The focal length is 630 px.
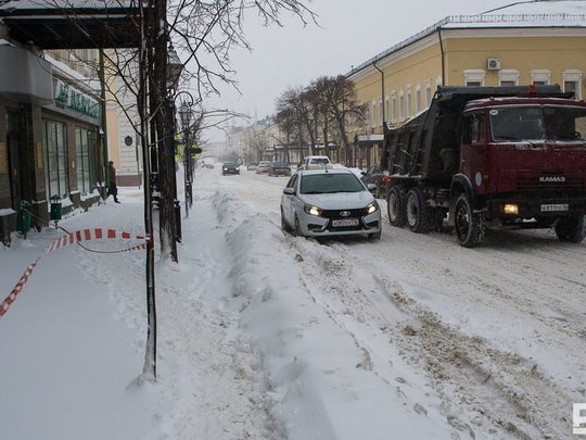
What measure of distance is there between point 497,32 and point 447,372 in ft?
140

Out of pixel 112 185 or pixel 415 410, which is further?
pixel 112 185

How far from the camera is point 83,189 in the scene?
68.7ft

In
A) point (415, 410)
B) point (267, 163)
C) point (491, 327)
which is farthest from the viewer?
point (267, 163)

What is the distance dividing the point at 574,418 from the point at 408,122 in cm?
1203

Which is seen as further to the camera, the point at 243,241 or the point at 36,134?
the point at 36,134

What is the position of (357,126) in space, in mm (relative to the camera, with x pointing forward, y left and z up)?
(65891, -6754, 9773)

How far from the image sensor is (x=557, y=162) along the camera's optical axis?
10712 mm

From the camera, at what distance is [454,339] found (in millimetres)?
5736

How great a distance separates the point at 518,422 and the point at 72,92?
16.3 m

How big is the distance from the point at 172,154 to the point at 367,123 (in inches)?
2124

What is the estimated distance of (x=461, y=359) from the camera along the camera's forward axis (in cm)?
520

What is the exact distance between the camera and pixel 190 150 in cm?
2222

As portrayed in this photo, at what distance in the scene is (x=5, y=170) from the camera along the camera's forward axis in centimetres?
1227

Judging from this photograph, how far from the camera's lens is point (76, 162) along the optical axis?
787 inches

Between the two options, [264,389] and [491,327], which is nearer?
[264,389]

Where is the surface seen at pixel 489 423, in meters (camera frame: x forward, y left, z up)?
(4.01, -1.25, -1.29)

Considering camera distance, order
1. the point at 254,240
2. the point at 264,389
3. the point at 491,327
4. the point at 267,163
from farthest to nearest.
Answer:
the point at 267,163
the point at 254,240
the point at 491,327
the point at 264,389

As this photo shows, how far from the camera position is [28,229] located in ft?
42.2

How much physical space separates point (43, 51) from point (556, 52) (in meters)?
38.9

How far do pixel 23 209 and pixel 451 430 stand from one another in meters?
11.3

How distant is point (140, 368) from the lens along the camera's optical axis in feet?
15.5

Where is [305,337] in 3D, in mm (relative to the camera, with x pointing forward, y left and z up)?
(5112, -101, -954)
